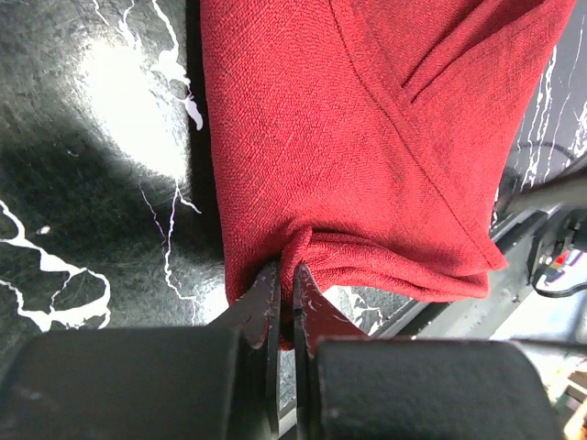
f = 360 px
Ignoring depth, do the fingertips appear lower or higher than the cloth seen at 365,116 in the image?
lower
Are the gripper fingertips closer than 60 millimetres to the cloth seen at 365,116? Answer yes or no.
no
